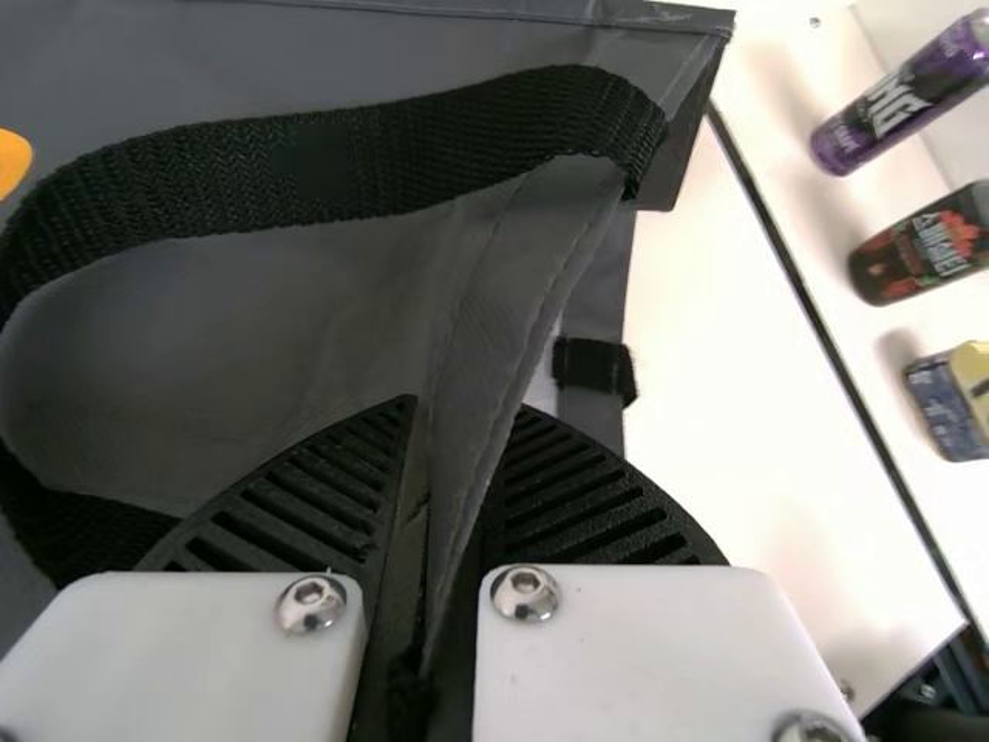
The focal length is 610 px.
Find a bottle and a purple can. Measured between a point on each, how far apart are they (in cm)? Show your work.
Bottle: at (938, 246), depth ≈ 47.6 cm
Purple can: at (949, 68), depth ≈ 47.7 cm
Difference across the image ≈ 14.2 cm
Depth difference = 47.7 - 47.6 = 0.1 cm
Straight-line distance = sqrt(difference across the image^2 + depth difference^2) = sqrt(14.2^2 + 0.1^2) = 14.2 cm
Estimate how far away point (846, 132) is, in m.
0.554
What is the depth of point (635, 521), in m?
0.090
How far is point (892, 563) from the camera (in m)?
0.466
